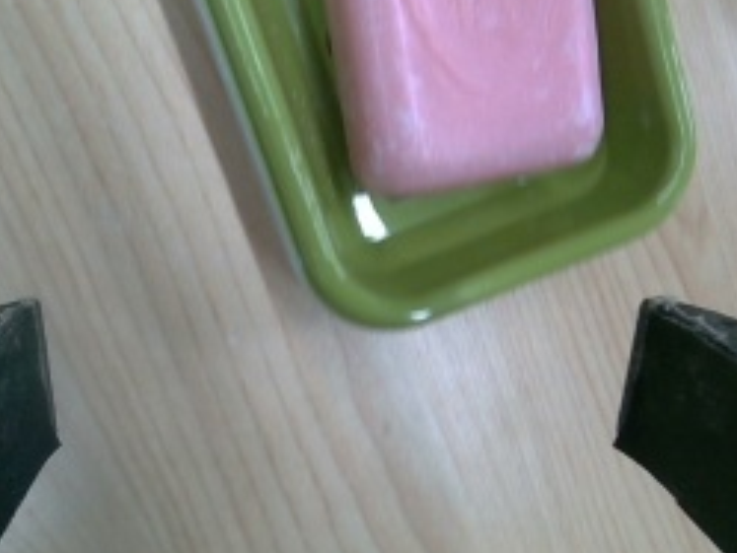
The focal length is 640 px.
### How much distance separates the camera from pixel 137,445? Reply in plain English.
The camera depth at pixel 137,445 is 0.163 m.

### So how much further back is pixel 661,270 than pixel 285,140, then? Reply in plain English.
In this image, pixel 661,270 is behind pixel 285,140 by roughly 0.065 m.

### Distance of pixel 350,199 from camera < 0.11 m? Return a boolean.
False

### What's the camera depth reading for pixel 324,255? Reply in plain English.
Along the camera's viewing axis, pixel 324,255 is 0.131 m out.

